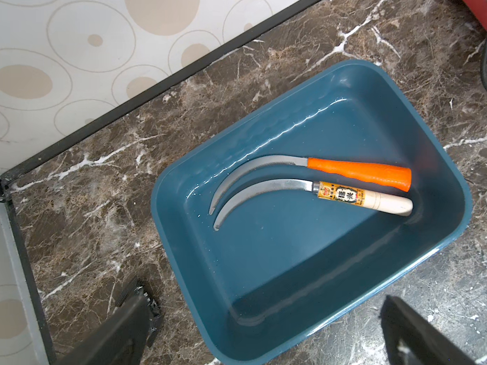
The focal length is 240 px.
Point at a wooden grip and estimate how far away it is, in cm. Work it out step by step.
Position in the image: (389, 203)
Edges: (318, 189), (412, 208)
Size in pixels = sqrt((412 - 318)**2 + (208 - 189)**2) = 96 px
Real size ~ 12.7 cm
Distance from the camera = focal length * real size / size in pixels = 240 * 12.7 / 96 = 31.8 cm
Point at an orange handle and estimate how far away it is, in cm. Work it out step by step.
Position in the image: (382, 174)
Edges: (319, 158), (410, 181)
Size in pixels = sqrt((410 - 319)**2 + (181 - 158)**2) = 94 px
Real size ~ 12.8 cm
Distance from the camera = focal length * real size / size in pixels = 240 * 12.8 / 94 = 32.7 cm
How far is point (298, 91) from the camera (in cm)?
31.5
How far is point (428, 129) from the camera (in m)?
0.290
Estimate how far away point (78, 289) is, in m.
0.362
